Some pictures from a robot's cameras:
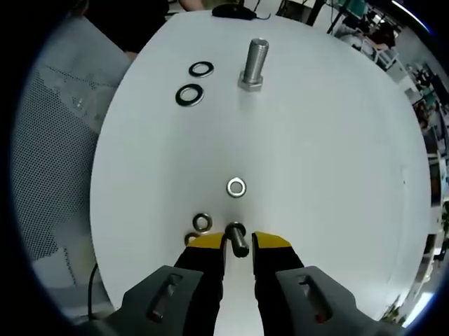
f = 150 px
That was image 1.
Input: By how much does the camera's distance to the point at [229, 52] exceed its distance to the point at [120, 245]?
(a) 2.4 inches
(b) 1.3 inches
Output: a
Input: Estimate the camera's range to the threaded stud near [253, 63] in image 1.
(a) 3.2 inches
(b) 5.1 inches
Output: b
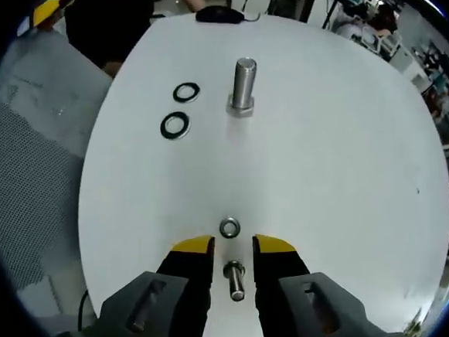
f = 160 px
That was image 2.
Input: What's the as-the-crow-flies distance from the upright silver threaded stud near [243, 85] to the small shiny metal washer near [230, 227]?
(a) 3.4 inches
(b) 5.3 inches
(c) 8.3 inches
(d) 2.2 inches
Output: b
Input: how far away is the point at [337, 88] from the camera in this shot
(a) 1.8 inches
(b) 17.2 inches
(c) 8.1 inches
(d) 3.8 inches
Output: c
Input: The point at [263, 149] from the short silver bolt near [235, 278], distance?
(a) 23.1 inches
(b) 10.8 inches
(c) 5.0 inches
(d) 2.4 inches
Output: c
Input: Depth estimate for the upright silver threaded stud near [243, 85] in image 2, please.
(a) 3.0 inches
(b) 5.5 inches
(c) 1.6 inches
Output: b
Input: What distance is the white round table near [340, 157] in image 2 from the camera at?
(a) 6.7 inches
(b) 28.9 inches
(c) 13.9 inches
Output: a
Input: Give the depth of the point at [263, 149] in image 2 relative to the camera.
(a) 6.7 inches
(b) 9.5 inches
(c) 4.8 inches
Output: a
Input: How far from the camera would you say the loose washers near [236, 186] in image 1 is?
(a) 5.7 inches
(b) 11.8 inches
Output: a
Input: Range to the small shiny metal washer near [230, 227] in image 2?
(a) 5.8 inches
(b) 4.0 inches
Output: a
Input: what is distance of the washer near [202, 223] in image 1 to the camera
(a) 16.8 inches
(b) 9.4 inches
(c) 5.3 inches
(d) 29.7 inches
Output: c
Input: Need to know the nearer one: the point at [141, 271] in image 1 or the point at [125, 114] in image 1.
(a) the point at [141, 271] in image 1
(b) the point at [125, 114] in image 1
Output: a
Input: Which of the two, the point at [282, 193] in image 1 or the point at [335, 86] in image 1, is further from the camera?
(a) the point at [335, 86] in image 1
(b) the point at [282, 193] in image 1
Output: a
